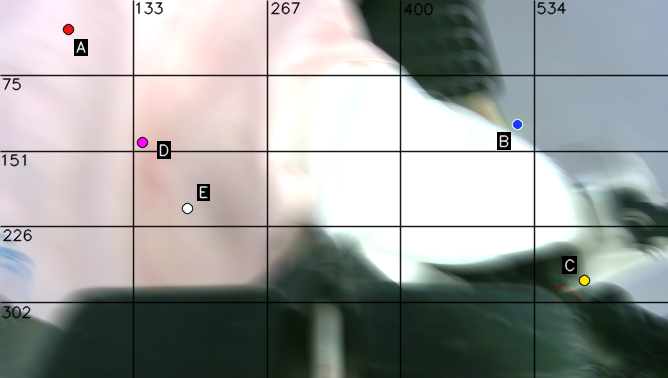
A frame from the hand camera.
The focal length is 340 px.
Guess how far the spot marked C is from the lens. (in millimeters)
184

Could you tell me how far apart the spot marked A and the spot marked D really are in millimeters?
67

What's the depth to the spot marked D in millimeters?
163

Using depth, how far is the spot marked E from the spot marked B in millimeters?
727

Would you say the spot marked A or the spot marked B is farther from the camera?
spot marked B

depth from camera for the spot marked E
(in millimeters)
155

